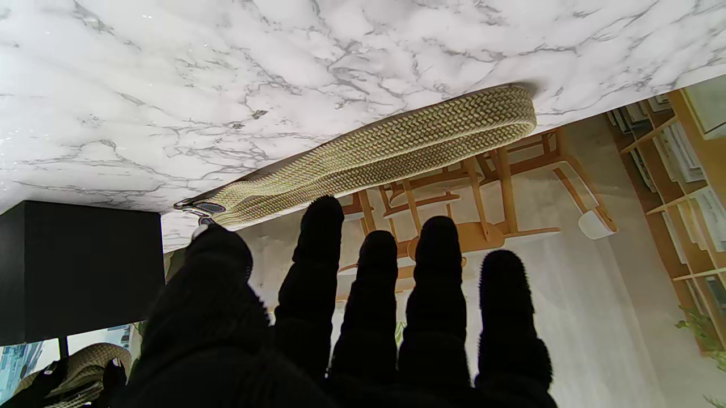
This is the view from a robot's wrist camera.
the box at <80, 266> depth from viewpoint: 0.35 meters
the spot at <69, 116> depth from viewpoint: 0.20 meters
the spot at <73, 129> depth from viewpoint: 0.22 meters
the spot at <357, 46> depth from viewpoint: 0.19 meters
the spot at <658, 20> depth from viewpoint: 0.21 meters
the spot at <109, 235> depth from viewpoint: 0.38 meters
